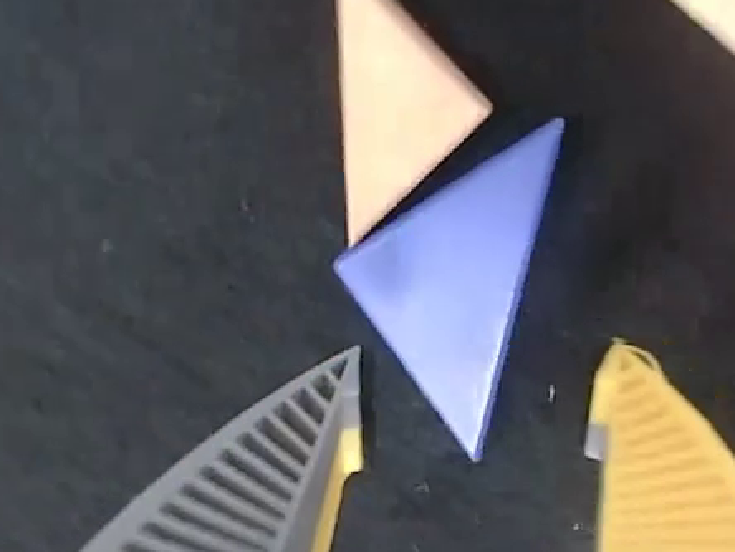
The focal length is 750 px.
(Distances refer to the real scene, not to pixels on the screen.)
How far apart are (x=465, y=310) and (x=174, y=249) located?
0.059 m

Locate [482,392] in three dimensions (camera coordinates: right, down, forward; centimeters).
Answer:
(2.2, 2.2, 14.5)

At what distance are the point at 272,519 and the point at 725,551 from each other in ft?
0.170

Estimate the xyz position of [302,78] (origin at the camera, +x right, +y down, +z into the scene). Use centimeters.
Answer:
(-1.2, -3.5, 13.4)

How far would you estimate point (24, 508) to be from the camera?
18.5 centimetres

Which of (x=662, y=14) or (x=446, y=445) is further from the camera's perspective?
(x=446, y=445)

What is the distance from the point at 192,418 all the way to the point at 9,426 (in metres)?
0.045

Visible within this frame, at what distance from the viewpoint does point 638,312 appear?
0.134 metres

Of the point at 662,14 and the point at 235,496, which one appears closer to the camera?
the point at 235,496

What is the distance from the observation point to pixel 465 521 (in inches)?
6.23

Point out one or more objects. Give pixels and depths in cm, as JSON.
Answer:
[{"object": "dark blue triangle", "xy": [457, 272], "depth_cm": 13.8}, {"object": "tan triangle", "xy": [388, 118], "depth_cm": 12.9}]

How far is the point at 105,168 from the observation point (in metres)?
0.149

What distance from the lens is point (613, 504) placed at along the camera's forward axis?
0.092 meters

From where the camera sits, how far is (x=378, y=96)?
12.8 cm

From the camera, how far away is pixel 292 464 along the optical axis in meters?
0.101

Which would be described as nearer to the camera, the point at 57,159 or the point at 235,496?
the point at 235,496

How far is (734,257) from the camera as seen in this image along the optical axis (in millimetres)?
126

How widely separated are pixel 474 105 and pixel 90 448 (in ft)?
0.378
